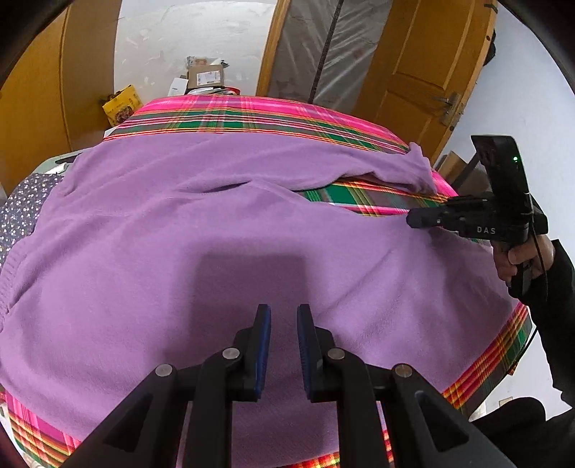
Question: What's the distance to pixel [330, 107] from the camera position in centimeters?
Answer: 150.9 cm

Question: How much distance separates the camera from pixel [470, 296] in centimeters?
Answer: 19.1 cm

Question: Give me the range from the camera to pixel [310, 322]. In centimeters, please.
Answer: 9.9 cm

